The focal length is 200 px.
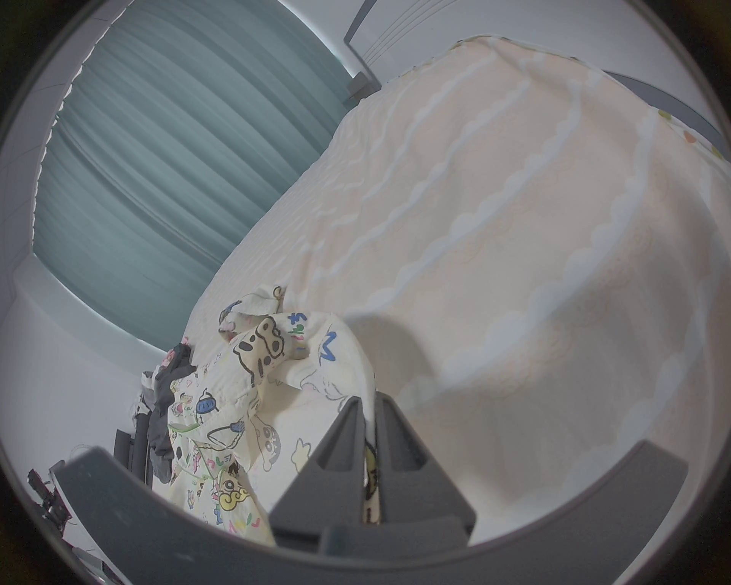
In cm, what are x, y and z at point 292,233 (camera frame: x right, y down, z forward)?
(-15.3, -12.5, 39.5)

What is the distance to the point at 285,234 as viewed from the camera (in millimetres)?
437

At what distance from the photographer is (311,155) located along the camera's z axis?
119.5 cm

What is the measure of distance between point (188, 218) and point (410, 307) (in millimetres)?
1774

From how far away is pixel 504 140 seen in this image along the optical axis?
0.406 ft

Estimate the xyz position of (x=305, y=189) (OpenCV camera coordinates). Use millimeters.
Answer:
(-206, -353, 617)

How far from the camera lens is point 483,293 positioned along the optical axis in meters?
0.10

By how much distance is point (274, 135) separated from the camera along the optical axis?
101.9 cm

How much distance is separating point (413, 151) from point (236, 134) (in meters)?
1.44

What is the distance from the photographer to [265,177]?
46.39 inches

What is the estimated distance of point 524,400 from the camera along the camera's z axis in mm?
64

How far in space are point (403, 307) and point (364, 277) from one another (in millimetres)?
55

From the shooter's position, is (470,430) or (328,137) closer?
(470,430)

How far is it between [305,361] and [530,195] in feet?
0.66

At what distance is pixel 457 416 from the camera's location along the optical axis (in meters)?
0.08

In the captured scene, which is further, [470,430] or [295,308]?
[295,308]

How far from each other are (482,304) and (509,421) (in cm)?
6.2

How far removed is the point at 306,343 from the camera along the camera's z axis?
5.42 inches

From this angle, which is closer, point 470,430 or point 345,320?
point 470,430

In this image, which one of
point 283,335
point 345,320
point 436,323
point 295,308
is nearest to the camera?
point 436,323

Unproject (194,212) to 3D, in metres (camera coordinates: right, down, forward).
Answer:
(-1.267, -0.594, 1.113)

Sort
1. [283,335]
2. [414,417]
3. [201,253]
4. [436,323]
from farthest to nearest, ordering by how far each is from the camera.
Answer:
1. [201,253]
2. [283,335]
3. [436,323]
4. [414,417]

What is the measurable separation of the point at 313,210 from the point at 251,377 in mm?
346
